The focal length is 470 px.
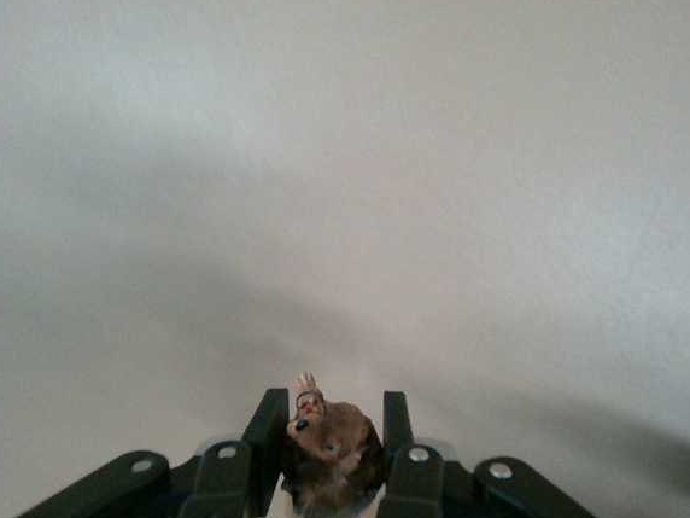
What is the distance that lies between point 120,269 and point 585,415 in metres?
0.293

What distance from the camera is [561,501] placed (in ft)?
0.319

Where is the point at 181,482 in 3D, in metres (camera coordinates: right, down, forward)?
(-0.040, 0.054, 0.114)

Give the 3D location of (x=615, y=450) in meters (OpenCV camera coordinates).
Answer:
(0.157, 0.111, 0.261)

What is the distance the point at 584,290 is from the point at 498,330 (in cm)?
5.3

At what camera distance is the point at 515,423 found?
26.8 cm

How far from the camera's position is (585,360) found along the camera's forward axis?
0.260 meters

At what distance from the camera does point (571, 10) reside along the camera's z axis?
24.8 centimetres

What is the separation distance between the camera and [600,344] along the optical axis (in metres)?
0.258

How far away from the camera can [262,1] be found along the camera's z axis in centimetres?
27.1

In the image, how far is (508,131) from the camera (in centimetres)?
25.7

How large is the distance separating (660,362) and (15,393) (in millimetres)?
398

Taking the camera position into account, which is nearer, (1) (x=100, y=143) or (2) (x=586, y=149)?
(2) (x=586, y=149)

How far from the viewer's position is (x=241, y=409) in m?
0.291

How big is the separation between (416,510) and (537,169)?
0.708 ft

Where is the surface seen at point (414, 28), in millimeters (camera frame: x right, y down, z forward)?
(39, -130, 260)

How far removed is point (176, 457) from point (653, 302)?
0.301 metres

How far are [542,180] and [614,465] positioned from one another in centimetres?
17.0

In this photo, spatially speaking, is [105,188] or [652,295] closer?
[652,295]

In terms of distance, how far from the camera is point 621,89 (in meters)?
0.247

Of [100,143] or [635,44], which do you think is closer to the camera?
[635,44]
